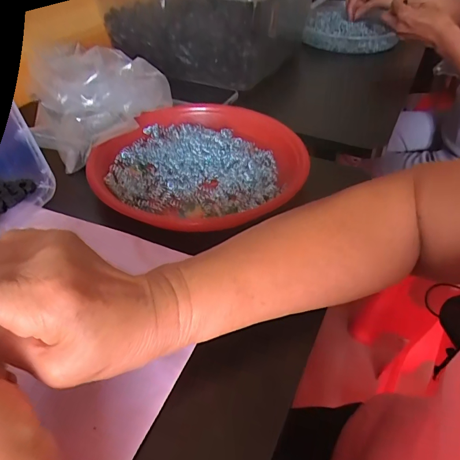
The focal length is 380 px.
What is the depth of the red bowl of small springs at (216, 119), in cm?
43.0
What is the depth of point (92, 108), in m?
0.394
